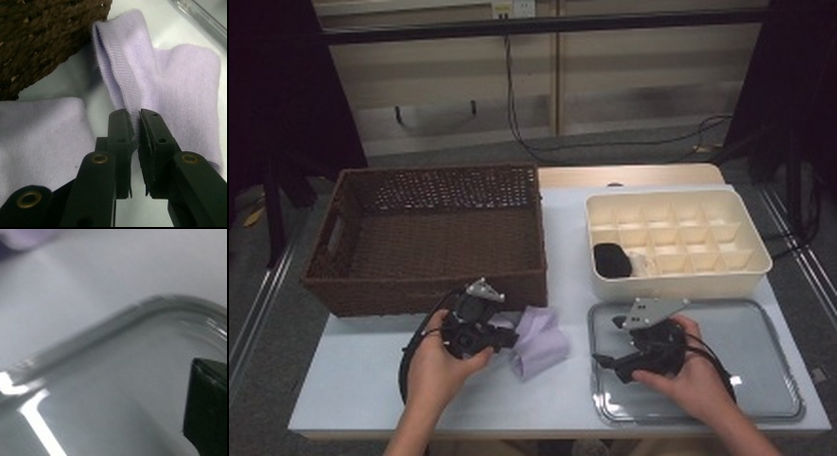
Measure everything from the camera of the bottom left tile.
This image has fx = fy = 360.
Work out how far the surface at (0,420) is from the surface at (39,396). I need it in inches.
0.6 in

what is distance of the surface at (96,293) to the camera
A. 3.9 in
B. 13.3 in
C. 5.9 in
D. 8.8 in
C

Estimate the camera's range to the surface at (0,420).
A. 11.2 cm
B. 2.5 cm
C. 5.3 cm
A

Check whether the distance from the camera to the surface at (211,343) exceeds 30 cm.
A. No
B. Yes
A

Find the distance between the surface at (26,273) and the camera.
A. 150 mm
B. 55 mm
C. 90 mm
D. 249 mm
A

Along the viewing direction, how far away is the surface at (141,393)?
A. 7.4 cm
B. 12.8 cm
B

